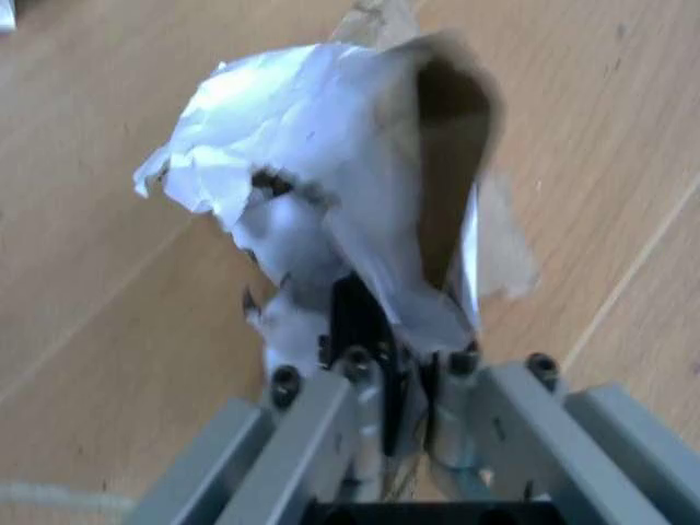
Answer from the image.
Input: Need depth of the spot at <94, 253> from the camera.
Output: 15.9 centimetres
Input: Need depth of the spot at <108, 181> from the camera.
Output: 16.8 centimetres
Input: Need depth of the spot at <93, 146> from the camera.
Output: 17.5 centimetres
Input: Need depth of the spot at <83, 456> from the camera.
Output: 13.6 centimetres
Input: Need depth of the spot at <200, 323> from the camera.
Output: 14.8 centimetres
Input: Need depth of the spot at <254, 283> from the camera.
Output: 14.9 centimetres
